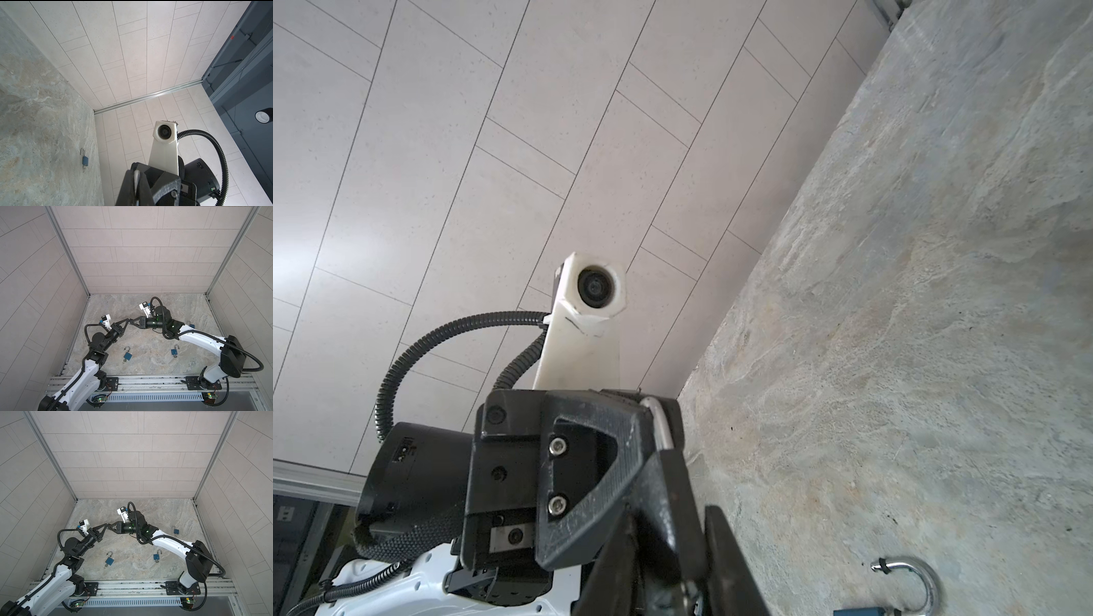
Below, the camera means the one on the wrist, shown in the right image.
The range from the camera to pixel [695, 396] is 566 millimetres.
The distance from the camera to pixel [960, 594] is 236 millimetres.
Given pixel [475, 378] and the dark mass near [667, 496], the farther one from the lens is pixel [475, 378].
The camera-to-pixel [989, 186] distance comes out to 340 millimetres.
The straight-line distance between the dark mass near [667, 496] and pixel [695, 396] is 503 millimetres.
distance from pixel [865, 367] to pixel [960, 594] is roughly 175 millimetres
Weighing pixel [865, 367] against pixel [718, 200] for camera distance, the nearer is pixel [865, 367].
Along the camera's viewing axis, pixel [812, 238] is 493 millimetres out.
